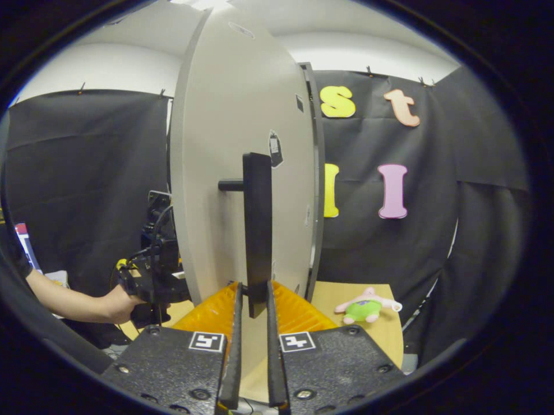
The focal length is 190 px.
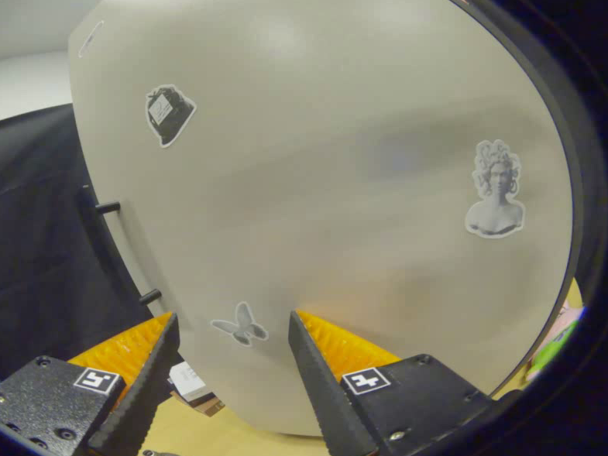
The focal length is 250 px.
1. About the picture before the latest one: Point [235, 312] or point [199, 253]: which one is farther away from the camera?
I'd go with point [199, 253].
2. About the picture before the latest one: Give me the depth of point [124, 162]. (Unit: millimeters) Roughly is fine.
Somewhere near 529mm.
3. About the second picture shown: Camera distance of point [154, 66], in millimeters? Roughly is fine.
Point [154, 66] sits about 119mm away.
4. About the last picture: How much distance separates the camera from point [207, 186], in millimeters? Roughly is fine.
Close to 136mm.
